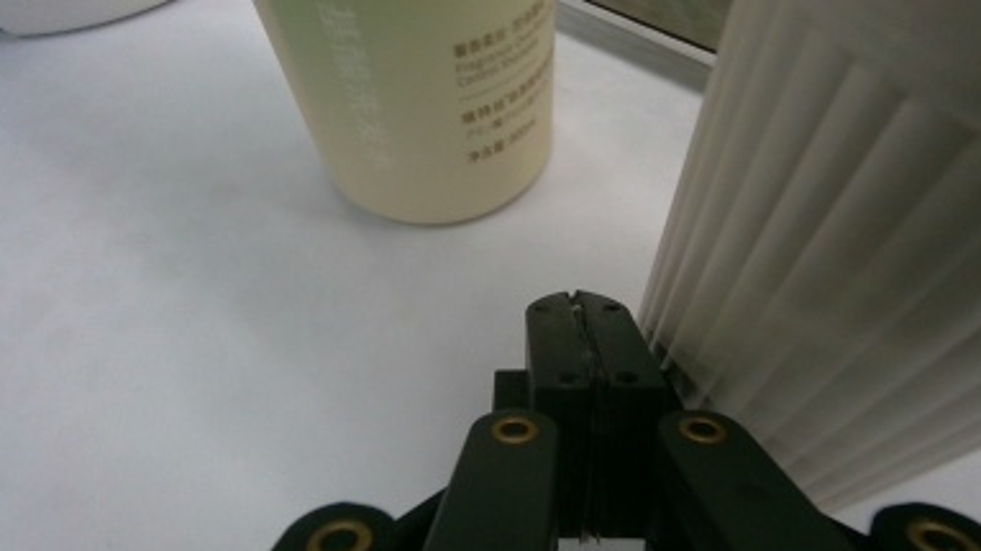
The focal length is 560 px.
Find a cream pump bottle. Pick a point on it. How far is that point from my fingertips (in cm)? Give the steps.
Where the fingertips would meet: pixel (568, 339), depth ~ 11.2 cm
Cream pump bottle: pixel (418, 75), depth ~ 12.9 cm
Forward = object depth - fingertip depth = 12.9 - 11.2 = 1.7 cm
Right of the fingertips ~ -3.3 cm
Down from the fingertips ~ -6.0 cm
Straight-line distance = sqrt(forward**2 + right**2 + down**2) = sqrt(1.7**2 + (-3.3)**2 + (-6.0)**2) = 7.1 cm
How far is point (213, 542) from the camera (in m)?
0.129
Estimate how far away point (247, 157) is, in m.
0.195
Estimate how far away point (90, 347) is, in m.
0.157
